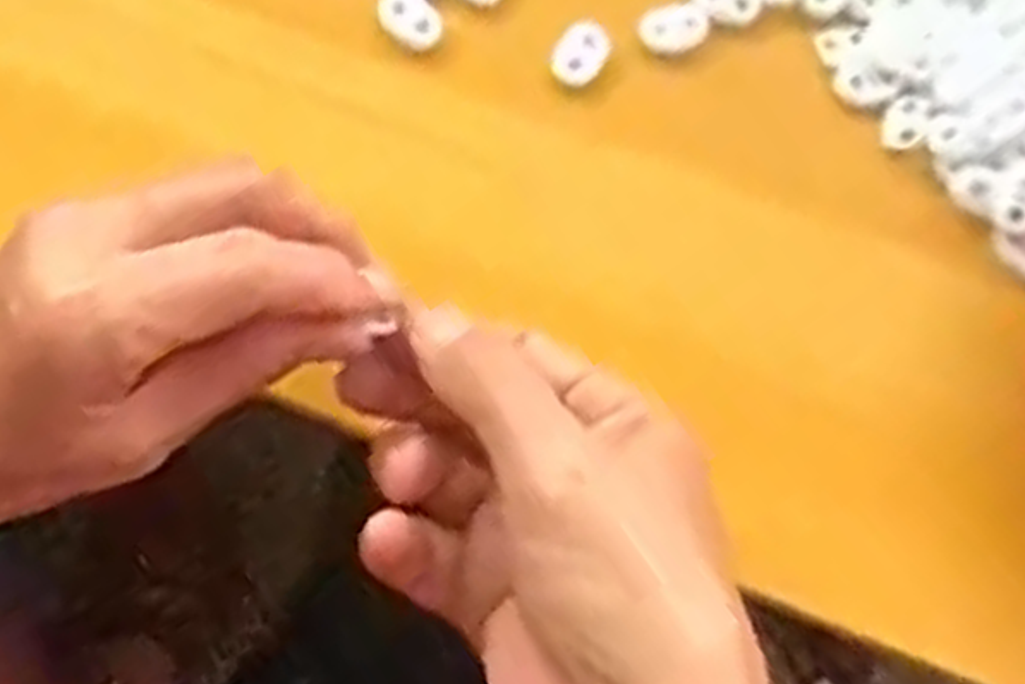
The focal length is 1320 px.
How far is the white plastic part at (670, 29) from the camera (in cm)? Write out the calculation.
Opposite edges: (637, 29), (712, 29)
True size ~ 2.5 cm
Size in pixels = 712 - 637 = 75 px
Depth = focal length * true size / size in pixels = 1320 * 2.5 / 75 = 44.0 cm
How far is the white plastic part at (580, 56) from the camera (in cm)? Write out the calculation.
Opposite edges: (598, 24), (563, 88)
True size ~ 2.4 cm
Size in pixels = sqrt((598 - 563)**2 + (88 - 24)**2) = 73 px
Depth = focal length * true size / size in pixels = 1320 * 2.4 / 73 = 43.4 cm
